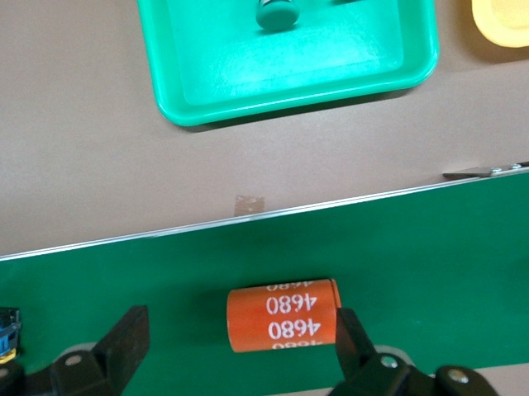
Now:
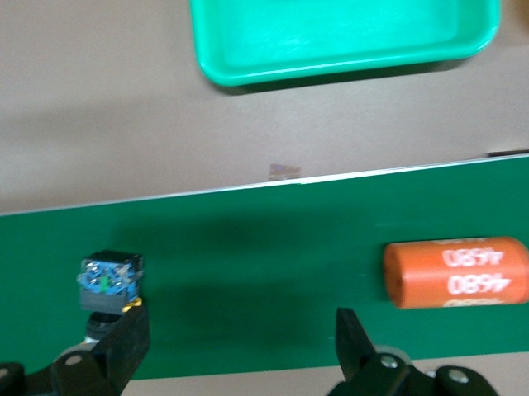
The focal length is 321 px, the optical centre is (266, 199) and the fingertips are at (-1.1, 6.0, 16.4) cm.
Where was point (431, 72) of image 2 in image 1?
[382, 100]
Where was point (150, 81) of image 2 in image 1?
[115, 123]
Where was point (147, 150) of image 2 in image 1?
[116, 189]
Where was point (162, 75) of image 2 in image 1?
[126, 117]
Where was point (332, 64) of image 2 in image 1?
[286, 100]
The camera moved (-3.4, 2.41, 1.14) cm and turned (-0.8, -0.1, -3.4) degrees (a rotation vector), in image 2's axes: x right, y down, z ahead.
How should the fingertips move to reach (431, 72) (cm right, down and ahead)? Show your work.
Same point in image 1: (382, 100)
Lens distortion: small
With the camera's turn undone = (382, 100) rotated by (0.8, 0.1, 3.4) degrees = (389, 102)
Shift in x = 389 − 431 = -42 px
Pixels from centre = 389 − 266 = 123 px
Depth = (focal length × move right − pixels from centre × move ahead) / shift = (321 × (-3.4) − 123 × 1.14) / (-42) = (-1091.4 − 140.22) / (-42) = -1231.62 / (-42) = 29.3 cm
Right of the camera ≈ 15.2 cm
Down from the camera ≈ -11.8 cm
From the fingertips = (right, down, depth) − fingertips = (15.2, -11.8, 29.3) − (-1.1, 6.0, 16.4) = (16.3, -17.8, 12.9) cm
If I closed now, would that point be between the fingertips? no
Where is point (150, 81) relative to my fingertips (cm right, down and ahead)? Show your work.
Same point in image 1: (115, 123)
Lens distortion: small
With the camera's turn undone = (115, 123) rotated by (0.8, 0.1, 3.4) degrees = (120, 109)
Shift in x = 120 − 150 = -30 px
Pixels from centre = 120 − 266 = -146 px
Depth = (focal length × move right − pixels from centre × move ahead) / shift = (321 × (-3.4) − (-146) × 1.14) / (-30) = (-1091.4 − (-166.44)) / (-30) = -924.96 / (-30) = 30.8 cm
Right of the camera ≈ -11.3 cm
Down from the camera ≈ -11.5 cm
From the fingertips = (right, down, depth) − fingertips = (-11.3, -11.5, 30.8) − (-1.1, 6.0, 16.4) = (-10.2, -17.5, 14.4) cm
If I closed now, would that point be between the fingertips? no
